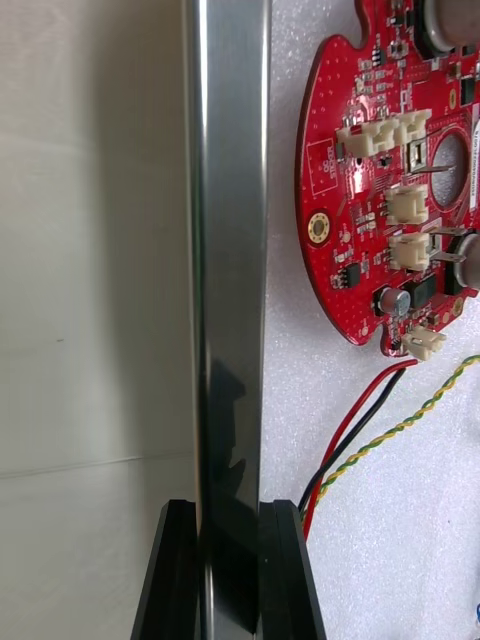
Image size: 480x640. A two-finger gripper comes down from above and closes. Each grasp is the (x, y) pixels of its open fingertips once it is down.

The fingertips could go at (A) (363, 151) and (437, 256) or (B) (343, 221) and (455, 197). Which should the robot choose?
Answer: B

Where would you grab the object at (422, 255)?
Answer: [[372, 239], [433, 223]]

